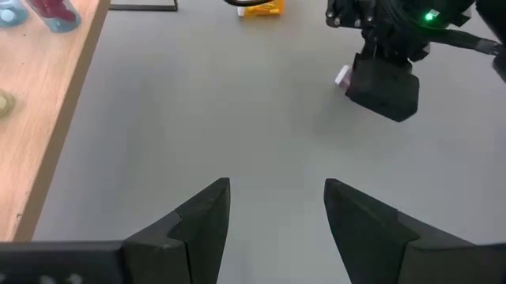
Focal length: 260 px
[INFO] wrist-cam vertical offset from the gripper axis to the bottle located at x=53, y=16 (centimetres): 7.9 up
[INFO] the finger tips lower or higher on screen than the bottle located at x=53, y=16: lower
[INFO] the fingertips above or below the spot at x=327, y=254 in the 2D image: above
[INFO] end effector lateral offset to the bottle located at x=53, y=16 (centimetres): 15.0 to the left
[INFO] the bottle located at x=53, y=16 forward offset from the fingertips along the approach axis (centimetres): 9.7
